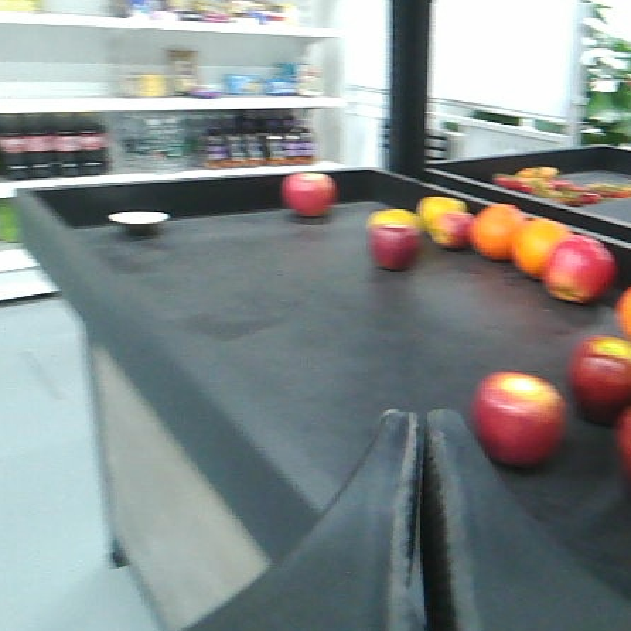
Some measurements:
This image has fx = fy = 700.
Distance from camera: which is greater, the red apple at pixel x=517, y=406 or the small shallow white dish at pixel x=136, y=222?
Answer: That would be the small shallow white dish.
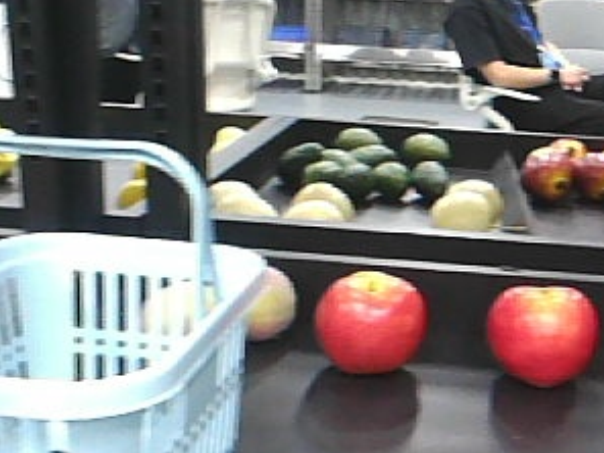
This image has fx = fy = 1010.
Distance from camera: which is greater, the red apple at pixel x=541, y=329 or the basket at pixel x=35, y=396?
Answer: That would be the red apple.
